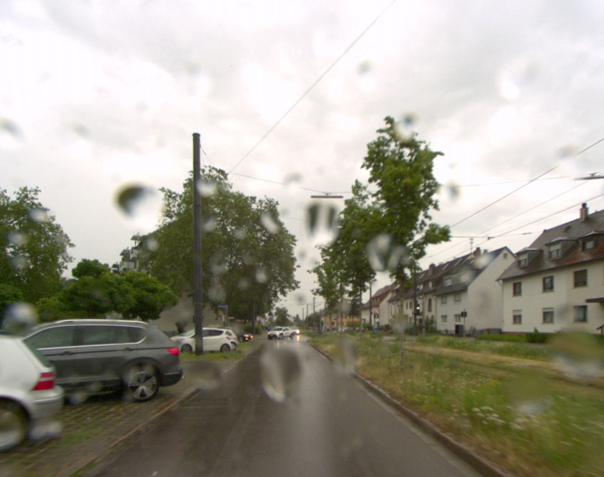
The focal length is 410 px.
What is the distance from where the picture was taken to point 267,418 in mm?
6897

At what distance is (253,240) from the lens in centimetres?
4696

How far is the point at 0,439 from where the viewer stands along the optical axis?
4414 millimetres

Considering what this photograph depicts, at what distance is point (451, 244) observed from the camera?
1132cm

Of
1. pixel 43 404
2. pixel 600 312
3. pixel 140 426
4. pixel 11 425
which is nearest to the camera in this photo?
pixel 11 425

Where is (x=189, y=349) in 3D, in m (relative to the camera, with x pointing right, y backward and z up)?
(-6.06, -21.29, -5.91)

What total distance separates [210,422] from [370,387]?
13.4 feet

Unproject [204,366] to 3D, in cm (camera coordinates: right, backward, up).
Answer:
(-400, -1607, -518)

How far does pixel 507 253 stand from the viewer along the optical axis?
5408 centimetres

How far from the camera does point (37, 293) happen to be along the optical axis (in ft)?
167

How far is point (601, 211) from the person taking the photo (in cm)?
3830

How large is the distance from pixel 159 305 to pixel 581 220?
3802cm

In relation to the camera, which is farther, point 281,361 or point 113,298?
point 113,298

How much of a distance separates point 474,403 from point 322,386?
17.1 feet

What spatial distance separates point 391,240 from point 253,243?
36414 millimetres

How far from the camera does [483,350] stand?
2214 centimetres

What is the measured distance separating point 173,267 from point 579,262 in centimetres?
4032

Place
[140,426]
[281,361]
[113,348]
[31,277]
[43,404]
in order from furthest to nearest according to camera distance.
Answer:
[31,277] > [281,361] > [113,348] > [140,426] > [43,404]

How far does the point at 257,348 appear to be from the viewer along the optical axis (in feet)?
95.6

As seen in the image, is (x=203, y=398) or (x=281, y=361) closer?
(x=203, y=398)

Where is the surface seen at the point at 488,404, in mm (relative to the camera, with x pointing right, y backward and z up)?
(2663, -5607, -2349)

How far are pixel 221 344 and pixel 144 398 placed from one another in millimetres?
14162

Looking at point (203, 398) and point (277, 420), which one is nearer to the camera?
point (277, 420)
